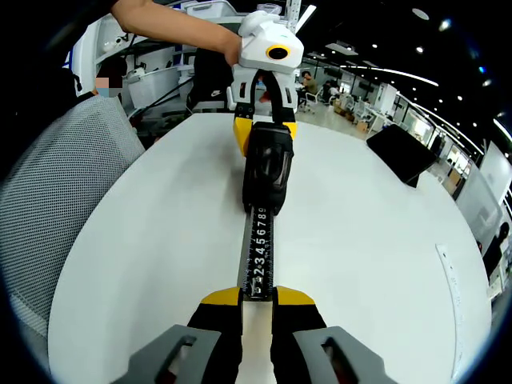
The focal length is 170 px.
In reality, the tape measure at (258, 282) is 2.1 centimetres wide.
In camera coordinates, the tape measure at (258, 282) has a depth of 11.9 centimetres.
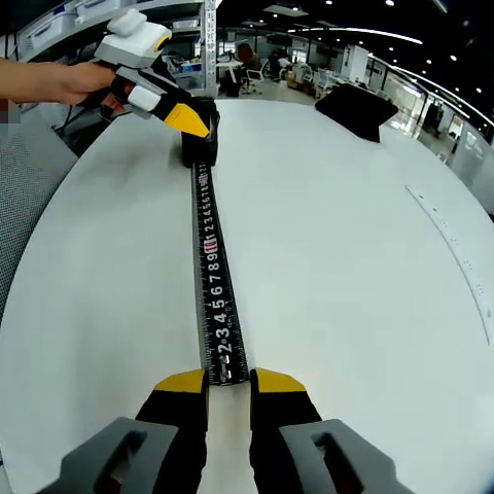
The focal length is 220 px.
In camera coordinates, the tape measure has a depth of 11.4 centimetres.
